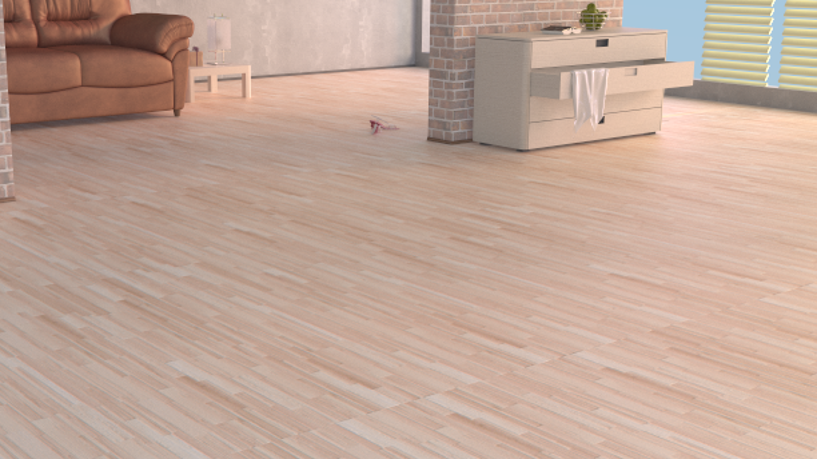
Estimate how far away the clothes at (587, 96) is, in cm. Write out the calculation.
Edge pixels: (592, 69), (596, 130)
Physical size ≈ 32.7 cm
Apparent size = √((596 - 592)² + (130 - 69)²) = 61 px
Focal length ≈ 1180 px
Depth = focal length × physical size / apparent size = 1180 × 32.7 / 61 = 632.6 cm
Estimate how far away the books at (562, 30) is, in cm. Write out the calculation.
Edge pixels: (542, 30), (582, 30)
Physical size ≈ 22.4 cm
Apparent size = 582 - 542 = 40 px
Depth = focal length × physical size / apparent size = 1180 × 22.4 / 40 = 660.8 cm
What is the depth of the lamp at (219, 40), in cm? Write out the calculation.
Edge pixels: (218, 16), (218, 64)
Physical size ≈ 36.2 cm
Apparent size = 64 - 16 = 48 px
Depth = focal length × physical size / apparent size = 1180 × 36.2 / 48 = 889.9 cm
